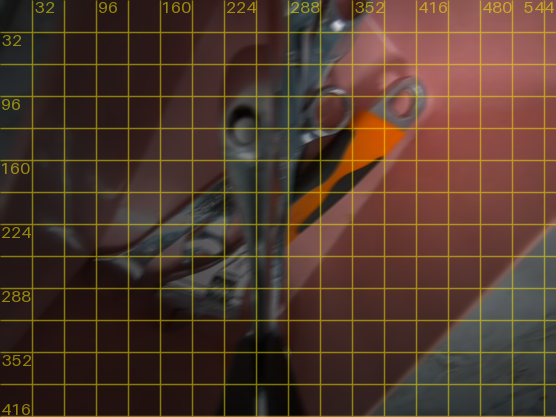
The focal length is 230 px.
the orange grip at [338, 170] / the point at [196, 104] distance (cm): 8.2
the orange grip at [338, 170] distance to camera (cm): 13.2
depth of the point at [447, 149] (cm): 14.0
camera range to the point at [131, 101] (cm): 8.0
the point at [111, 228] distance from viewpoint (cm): 12.8
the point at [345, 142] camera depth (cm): 12.9
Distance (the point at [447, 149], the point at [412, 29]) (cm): 6.2
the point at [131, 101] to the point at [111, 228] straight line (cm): 8.0
